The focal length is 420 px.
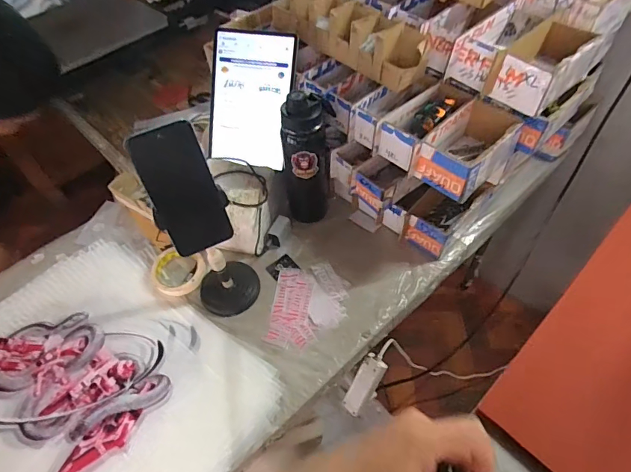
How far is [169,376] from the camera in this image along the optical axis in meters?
0.682

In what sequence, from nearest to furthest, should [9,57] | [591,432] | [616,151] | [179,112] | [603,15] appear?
[591,432], [9,57], [603,15], [616,151], [179,112]

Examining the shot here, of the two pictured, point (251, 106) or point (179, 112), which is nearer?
point (251, 106)

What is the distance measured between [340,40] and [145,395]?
69.1cm

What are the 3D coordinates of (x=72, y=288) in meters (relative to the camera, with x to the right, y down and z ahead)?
(-0.463, 0.101, 0.799)

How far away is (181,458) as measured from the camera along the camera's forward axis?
605 millimetres

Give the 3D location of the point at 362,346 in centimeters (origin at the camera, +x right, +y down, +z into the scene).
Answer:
(8.0, 18.6, 70.1)

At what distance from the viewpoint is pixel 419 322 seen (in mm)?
1524

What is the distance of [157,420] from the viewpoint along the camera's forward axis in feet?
2.089

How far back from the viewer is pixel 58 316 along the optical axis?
0.770 metres

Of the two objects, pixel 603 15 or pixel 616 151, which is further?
pixel 616 151

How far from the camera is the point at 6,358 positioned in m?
0.725

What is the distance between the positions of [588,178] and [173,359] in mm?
1003

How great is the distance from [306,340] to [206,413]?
190 millimetres

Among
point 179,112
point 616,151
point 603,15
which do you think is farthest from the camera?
point 179,112

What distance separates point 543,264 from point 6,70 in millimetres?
1213

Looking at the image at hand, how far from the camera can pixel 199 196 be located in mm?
517

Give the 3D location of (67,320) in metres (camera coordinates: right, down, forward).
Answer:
(-0.450, 0.153, 0.759)

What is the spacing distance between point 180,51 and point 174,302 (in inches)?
37.92

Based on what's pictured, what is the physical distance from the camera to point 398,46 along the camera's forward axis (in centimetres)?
74.2

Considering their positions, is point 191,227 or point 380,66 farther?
point 380,66

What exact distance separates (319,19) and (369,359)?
64.4cm

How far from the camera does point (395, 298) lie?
0.748 metres
